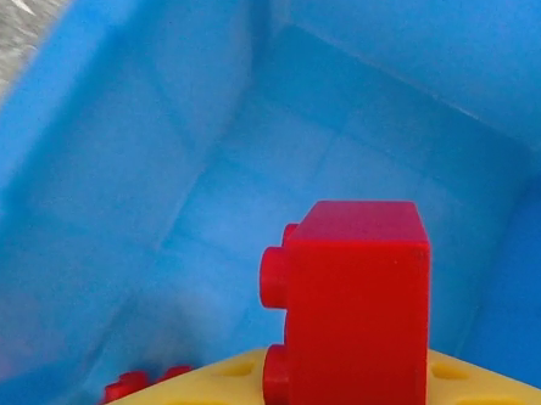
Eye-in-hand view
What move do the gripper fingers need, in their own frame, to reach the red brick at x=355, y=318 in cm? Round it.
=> 0 to the right, then 3 up, then 2 back
